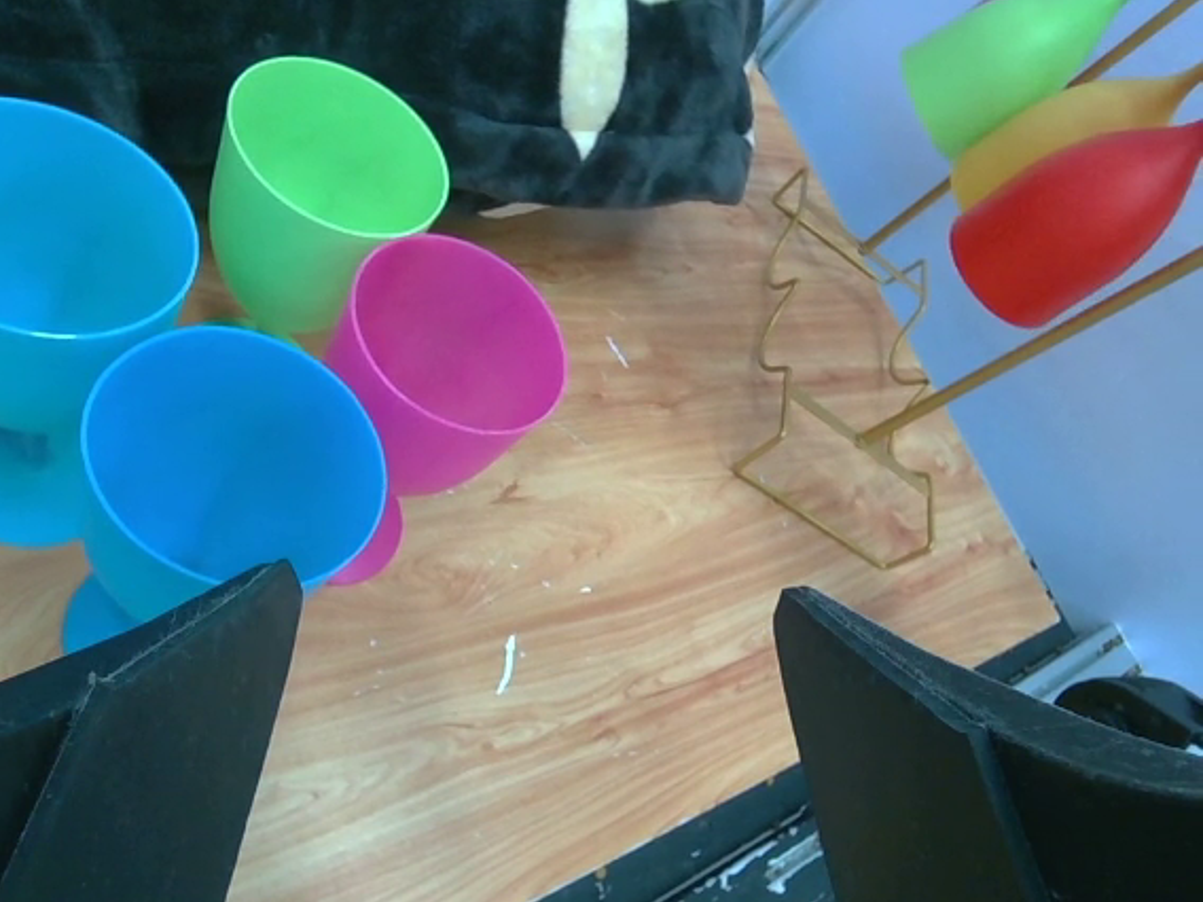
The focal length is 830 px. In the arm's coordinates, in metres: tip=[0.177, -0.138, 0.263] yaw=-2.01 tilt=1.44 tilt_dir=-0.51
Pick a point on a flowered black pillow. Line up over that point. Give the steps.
Flowered black pillow: at (598, 94)
Where the gripper would land: (242, 813)
Error right in the image ≈ 0.073 m
Error up in the image ≈ 0.326 m
Image right, in the arm's axes = (cos(yaw), sin(yaw)) = (cos(-2.01), sin(-2.01)) = (-0.425, -0.905)
Image up, in the arm's axes = (-sin(yaw), cos(yaw)) = (0.905, -0.425)
Move = error right × image right + error up × image up = 0.073 × (-0.425, -0.905) + 0.326 × (0.905, -0.425) = (0.264, -0.205) m
New position = tip + move = (0.177, -0.138) + (0.264, -0.205) = (0.441, -0.343) m
Length of the move = √(0.264² + (-0.205)²) = 0.334 m
Lined up already (within 0.02 m)? 0.334 ≥ 0.02, so no
